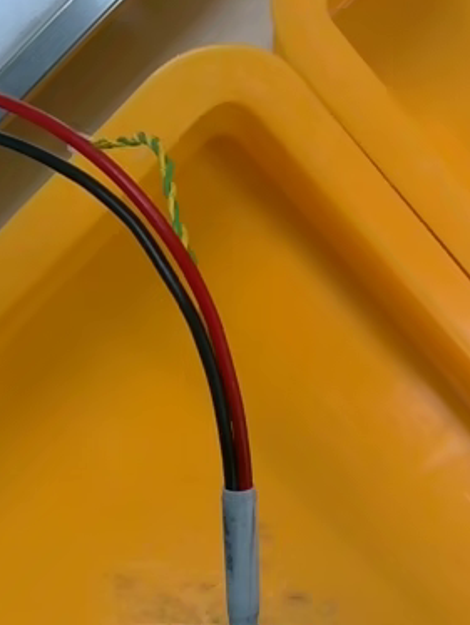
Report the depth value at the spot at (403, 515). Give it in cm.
I'd say 27.2 cm.
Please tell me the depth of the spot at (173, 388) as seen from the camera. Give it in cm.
The depth is 25.7 cm.
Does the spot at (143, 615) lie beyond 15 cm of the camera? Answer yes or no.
yes
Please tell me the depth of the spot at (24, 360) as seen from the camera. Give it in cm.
Its depth is about 25.2 cm.
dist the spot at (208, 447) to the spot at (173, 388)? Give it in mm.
Roughly 28 mm in a straight line.
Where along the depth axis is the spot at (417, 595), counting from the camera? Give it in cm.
That's 28.0 cm.
